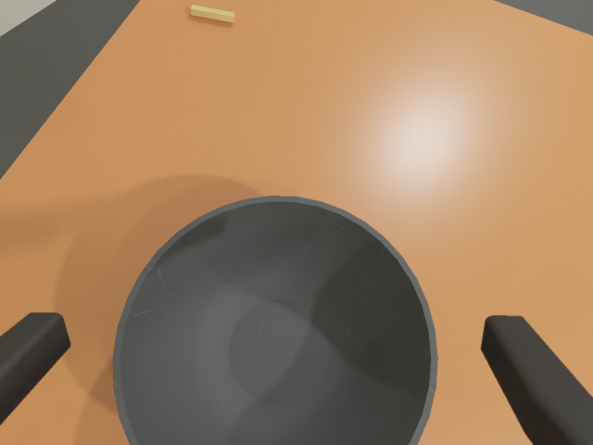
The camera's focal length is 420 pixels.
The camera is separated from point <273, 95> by 28.3 cm.
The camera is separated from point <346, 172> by 26.5 cm.
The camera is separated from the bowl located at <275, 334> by 22.5 cm.
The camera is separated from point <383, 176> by 26.5 cm.
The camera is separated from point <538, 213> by 26.0 cm.
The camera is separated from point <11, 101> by 27.3 cm.
